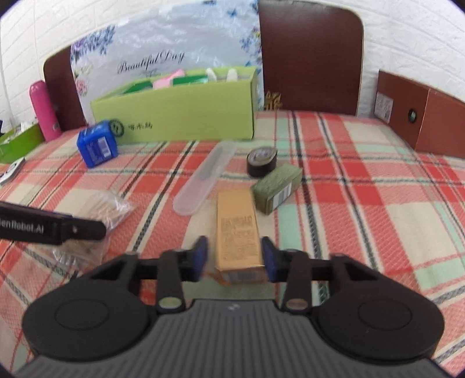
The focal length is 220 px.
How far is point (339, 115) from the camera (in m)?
0.383
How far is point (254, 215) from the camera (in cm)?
15.1
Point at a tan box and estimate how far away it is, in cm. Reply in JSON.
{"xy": [237, 230], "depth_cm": 14.2}
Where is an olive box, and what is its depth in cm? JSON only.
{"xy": [276, 187], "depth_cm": 19.8}
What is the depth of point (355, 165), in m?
0.249
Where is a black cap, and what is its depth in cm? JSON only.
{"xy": [261, 161], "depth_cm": 24.3}
